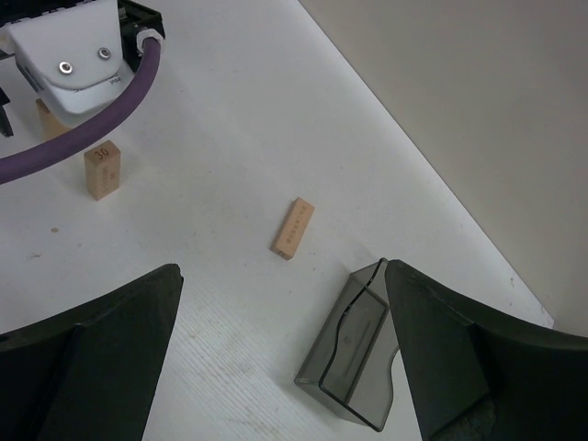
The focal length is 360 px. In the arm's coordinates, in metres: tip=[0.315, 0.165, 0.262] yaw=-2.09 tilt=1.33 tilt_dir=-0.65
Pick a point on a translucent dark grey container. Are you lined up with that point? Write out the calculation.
Translucent dark grey container: pixel (354, 388)
Where the gripper would land if it went straight down: (176, 337)
Gap right in the picture: about 0.197 m
Gap up in the picture: about -0.046 m
Picture right, in the arm's axes = (cos(yaw), sin(yaw)) = (cos(-2.09), sin(-2.09)) = (-0.496, -0.868)
Picture up, in the arm's axes = (-sin(yaw), cos(yaw)) = (0.868, -0.496)
Move = gap right * picture right + gap up * picture up = 0.197 * (-0.496, -0.868) + (-0.046) * (0.868, -0.496) = (-0.138, -0.148) m
Goal = tip + move = (0.315, 0.165) + (-0.138, -0.148) = (0.177, 0.017) m
Length of the move = sqrt((-0.138)^2 + (-0.148)^2) = 0.202 m
Lined up (within 0.02 m)? 0.202 >= 0.02, so no
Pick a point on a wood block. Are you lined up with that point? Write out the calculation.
Wood block: pixel (287, 243)
Where the gripper would land if it went straight down: (176, 337)
Gap right in the picture: about 0.107 m
Gap up in the picture: about 0.107 m
Picture right, in the arm's axes = (cos(yaw), sin(yaw)) = (cos(-2.09), sin(-2.09)) = (-0.496, -0.868)
Picture up, in the arm's axes = (-sin(yaw), cos(yaw)) = (0.868, -0.496)
Move = gap right * picture right + gap up * picture up = 0.107 * (-0.496, -0.868) + 0.107 * (0.868, -0.496) = (0.040, -0.146) m
Goal = tip + move = (0.315, 0.165) + (0.040, -0.146) = (0.355, 0.019) m
Length of the move = sqrt(0.040^2 + (-0.146)^2) = 0.151 m
Lined up (within 0.02 m)? 0.151 >= 0.02, so no
